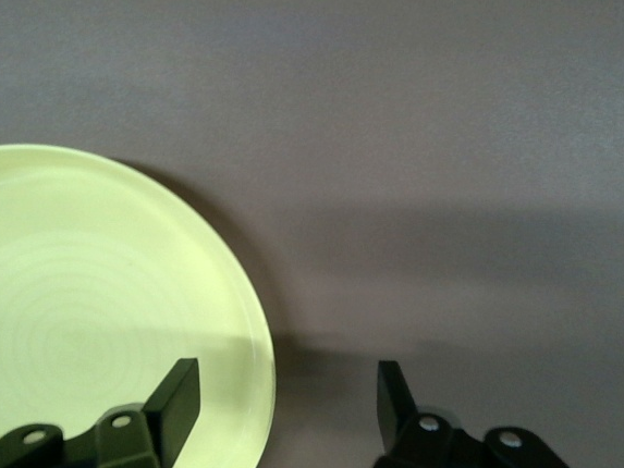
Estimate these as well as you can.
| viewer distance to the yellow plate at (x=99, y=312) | 183mm |
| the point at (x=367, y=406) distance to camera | 190mm |
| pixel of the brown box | not in view |
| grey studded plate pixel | not visible |
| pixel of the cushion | no cushion visible |
